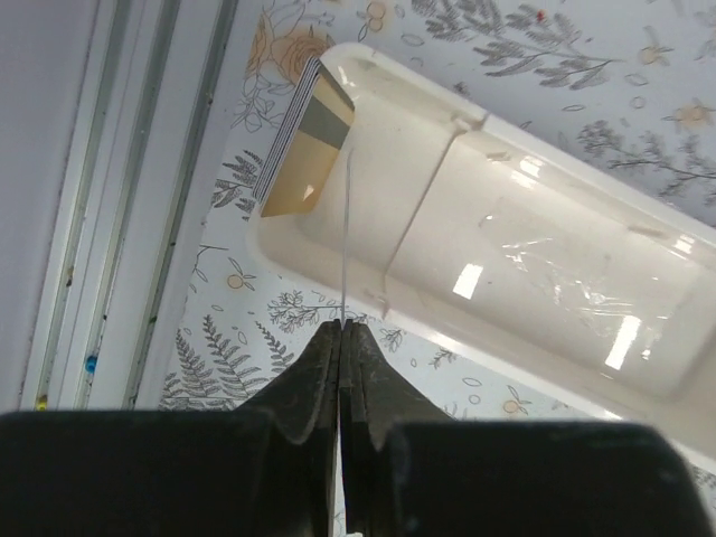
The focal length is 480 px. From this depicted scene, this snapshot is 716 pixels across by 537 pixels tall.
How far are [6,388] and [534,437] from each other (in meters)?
0.39

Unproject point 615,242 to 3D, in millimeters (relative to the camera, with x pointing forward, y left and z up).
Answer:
(261, -139, 14)

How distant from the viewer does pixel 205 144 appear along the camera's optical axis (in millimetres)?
267

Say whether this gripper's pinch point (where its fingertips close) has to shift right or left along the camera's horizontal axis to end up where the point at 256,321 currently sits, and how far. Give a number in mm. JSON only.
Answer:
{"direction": "left", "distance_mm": 54}

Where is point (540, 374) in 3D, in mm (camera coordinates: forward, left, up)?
(227, -86, -50)

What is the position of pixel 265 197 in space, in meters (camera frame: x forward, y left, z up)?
(0.181, 0.035, 0.027)

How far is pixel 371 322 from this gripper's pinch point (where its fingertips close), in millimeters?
127

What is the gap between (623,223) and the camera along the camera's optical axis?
0.845 ft

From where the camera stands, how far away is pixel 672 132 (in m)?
0.25

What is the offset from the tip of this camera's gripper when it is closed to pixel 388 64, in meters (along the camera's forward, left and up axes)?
(0.043, -0.016, 0.101)

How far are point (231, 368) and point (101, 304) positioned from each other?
9.9 centimetres

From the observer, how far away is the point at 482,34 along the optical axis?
24.3 centimetres

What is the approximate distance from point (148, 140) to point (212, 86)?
0.163 feet

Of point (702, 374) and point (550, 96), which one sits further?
point (702, 374)

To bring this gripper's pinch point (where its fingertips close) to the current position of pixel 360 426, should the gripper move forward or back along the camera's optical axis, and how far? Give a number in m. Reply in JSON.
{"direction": "back", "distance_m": 0.079}

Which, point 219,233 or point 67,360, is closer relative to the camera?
point 219,233

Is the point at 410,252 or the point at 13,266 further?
the point at 13,266

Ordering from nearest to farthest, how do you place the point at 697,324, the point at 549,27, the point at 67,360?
the point at 549,27 → the point at 697,324 → the point at 67,360

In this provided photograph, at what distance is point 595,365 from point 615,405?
3.4 centimetres

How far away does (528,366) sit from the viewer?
0.23 m

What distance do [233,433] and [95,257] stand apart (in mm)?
311

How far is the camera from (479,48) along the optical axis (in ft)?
0.80

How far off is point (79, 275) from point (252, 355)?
132 mm

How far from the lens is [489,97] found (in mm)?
250

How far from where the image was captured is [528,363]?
0.24m

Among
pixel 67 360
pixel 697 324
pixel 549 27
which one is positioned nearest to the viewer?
pixel 549 27

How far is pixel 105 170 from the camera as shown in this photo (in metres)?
0.29
